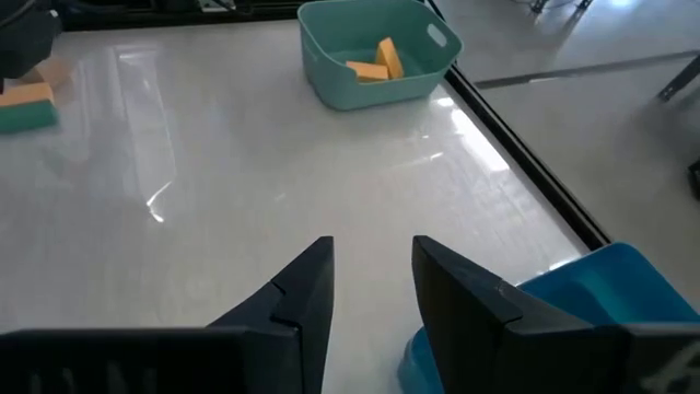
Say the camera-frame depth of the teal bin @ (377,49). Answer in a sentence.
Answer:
The teal bin @ (377,49) is at a depth of 0.504 m.
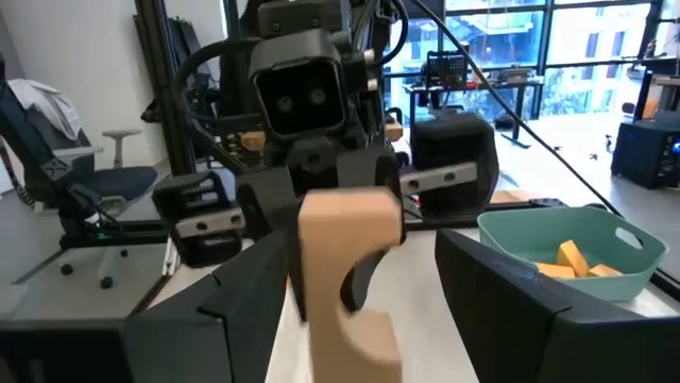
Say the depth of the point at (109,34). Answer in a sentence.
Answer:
The point at (109,34) is at a depth of 3.050 m.
